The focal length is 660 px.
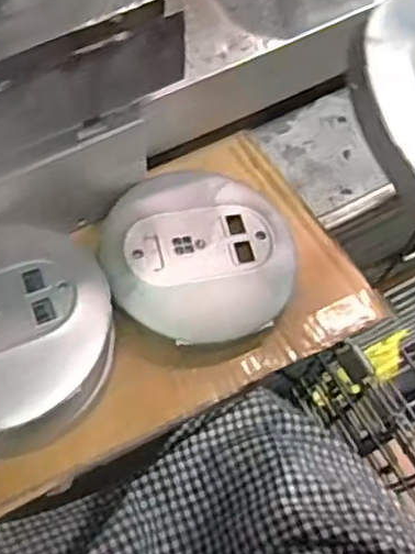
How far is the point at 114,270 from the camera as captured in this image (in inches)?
17.68

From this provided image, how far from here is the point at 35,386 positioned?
376 mm

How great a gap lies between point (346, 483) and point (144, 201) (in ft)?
1.102

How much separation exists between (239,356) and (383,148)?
203 millimetres

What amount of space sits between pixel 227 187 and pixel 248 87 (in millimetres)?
75

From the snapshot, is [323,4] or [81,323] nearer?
[81,323]

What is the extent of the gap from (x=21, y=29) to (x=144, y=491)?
0.474m

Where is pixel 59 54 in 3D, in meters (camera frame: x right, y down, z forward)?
(-0.078, -0.117, 0.331)

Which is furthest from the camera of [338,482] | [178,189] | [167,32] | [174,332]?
[338,482]

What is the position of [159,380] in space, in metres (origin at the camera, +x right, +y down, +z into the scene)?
(-0.032, 0.066, 0.435)

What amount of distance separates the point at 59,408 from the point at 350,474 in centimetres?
36.9

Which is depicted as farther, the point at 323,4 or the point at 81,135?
the point at 323,4

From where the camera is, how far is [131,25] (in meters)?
0.339

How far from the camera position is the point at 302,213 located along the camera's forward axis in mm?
516

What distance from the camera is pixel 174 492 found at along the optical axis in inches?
26.06

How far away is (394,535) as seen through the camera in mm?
586

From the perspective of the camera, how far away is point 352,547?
1.869 ft

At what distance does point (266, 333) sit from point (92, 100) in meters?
0.191

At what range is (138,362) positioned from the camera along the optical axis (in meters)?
0.439

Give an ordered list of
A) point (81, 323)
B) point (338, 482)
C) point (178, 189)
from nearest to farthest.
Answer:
point (81, 323), point (178, 189), point (338, 482)

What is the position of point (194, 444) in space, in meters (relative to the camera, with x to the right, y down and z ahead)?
(-0.015, 0.167, 0.694)

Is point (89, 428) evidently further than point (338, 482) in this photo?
No

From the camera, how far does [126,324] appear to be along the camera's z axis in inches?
17.57
